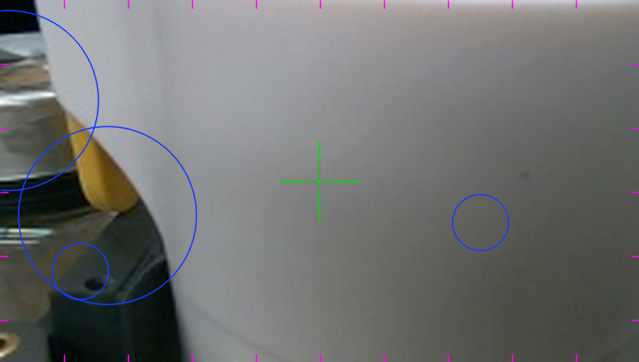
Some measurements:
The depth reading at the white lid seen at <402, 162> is 5 centimeters.
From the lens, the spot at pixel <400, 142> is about 5 centimeters away.
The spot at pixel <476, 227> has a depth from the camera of 5 centimeters.
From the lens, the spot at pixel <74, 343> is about 8 centimeters away.
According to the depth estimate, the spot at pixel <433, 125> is 5 centimeters from the camera.
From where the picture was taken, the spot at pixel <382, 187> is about 5 centimeters away.
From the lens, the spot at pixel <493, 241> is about 6 centimeters away.
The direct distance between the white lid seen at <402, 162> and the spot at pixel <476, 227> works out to 1 centimeter.
